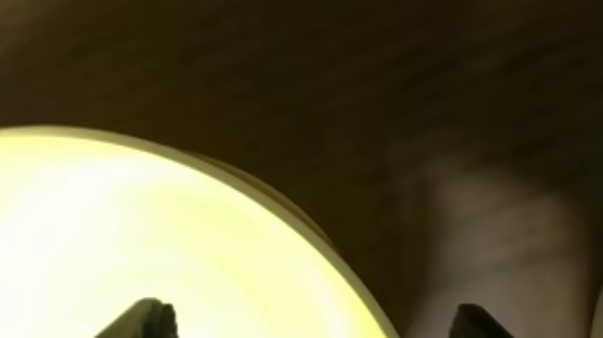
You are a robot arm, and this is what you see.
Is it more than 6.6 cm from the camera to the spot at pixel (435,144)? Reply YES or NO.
YES
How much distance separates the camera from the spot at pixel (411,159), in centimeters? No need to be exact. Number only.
14
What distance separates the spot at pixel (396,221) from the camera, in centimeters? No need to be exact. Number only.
15
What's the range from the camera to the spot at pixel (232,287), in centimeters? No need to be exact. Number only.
15
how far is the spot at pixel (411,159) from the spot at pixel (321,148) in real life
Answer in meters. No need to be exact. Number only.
0.02
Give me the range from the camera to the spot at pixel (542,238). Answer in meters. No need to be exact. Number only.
0.14
